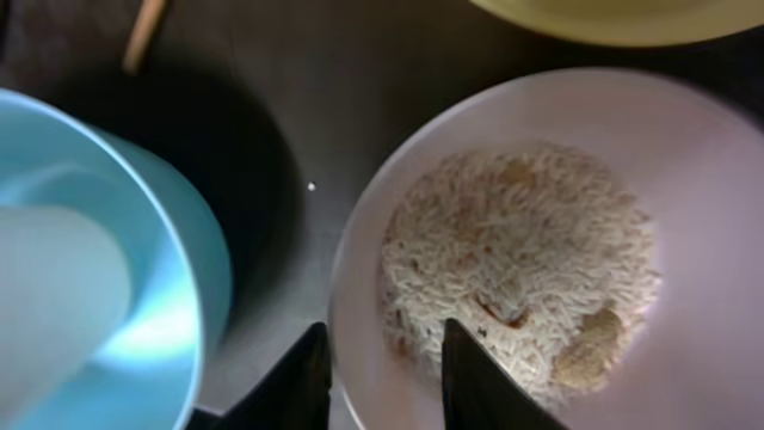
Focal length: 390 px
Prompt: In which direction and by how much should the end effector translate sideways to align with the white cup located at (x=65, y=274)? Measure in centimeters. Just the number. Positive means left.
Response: +9.3

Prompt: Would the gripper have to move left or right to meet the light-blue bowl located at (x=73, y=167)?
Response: left

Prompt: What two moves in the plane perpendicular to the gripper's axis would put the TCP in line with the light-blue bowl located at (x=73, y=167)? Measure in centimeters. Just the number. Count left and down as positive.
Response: (+10.6, -3.0)

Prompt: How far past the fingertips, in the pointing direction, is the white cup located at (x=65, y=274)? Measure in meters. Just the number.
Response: 0.023

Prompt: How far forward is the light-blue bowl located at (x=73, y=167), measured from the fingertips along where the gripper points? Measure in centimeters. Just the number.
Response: 5.5

